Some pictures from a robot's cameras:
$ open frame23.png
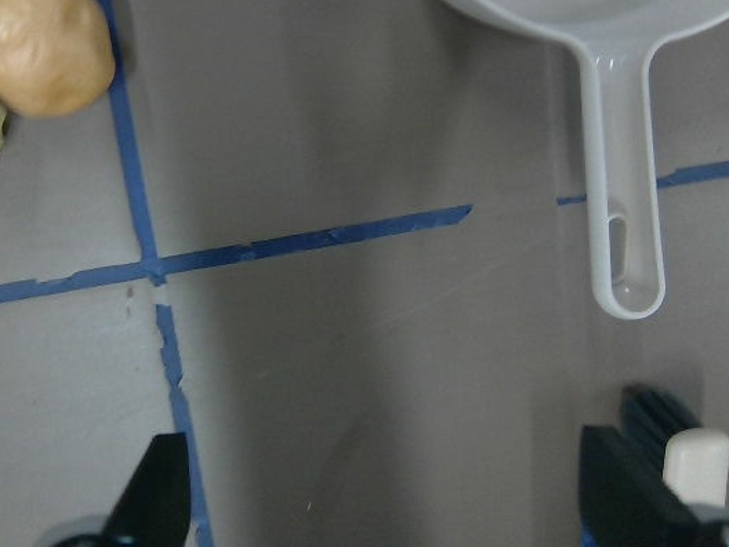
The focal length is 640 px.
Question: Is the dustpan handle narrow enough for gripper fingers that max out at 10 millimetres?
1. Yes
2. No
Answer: 2.

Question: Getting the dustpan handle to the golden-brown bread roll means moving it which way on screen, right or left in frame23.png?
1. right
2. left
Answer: 2.

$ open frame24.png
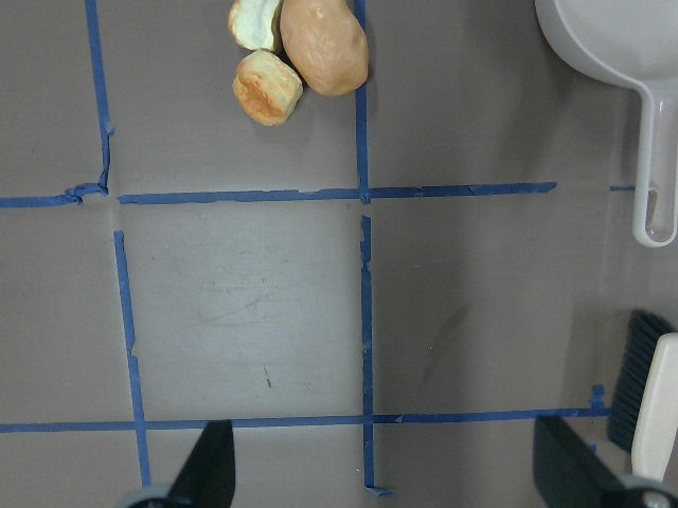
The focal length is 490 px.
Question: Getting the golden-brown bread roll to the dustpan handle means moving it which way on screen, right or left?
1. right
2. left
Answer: 1.

